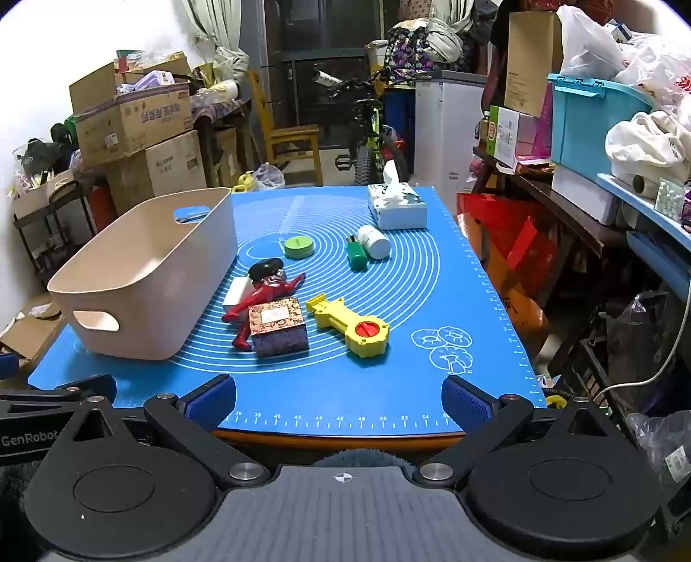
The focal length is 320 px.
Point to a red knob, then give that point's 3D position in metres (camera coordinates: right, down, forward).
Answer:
(368, 329), at (0.026, 0.027, 0.350)

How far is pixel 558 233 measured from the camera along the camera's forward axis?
892 mm

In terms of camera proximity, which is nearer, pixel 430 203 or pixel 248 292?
pixel 248 292

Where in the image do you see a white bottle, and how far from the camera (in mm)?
(373, 241), 491 mm

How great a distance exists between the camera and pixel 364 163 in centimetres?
102.3

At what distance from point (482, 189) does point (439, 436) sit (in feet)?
4.402

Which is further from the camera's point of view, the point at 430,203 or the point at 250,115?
the point at 250,115

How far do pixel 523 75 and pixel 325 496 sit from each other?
52.25 inches

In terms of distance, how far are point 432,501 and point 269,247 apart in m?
0.552

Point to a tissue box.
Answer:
(396, 205)

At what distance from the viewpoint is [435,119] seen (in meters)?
1.499

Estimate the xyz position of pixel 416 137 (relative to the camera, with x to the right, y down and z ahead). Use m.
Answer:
(0.495, -1.133, 1.946)

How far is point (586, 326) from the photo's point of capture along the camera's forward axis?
688 millimetres

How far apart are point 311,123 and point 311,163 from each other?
0.678m

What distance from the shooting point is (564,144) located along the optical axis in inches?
26.23

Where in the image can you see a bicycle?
(371, 138)

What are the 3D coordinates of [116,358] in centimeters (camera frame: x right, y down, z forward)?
(-30.6, 7.1, 35.3)

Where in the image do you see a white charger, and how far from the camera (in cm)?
[236, 292], 38.9 cm

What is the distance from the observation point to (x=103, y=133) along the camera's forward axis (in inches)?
31.04

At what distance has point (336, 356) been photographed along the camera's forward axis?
35.4 centimetres

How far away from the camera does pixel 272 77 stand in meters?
2.219

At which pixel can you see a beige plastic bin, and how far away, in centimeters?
(147, 276), 28.0 centimeters

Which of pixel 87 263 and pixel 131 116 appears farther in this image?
pixel 131 116
